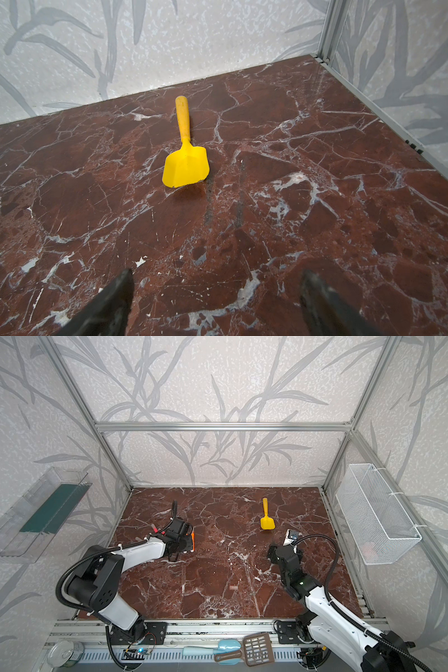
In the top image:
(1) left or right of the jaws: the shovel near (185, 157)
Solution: Left
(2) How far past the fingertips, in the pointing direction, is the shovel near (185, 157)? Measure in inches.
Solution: Roughly 9.0 inches
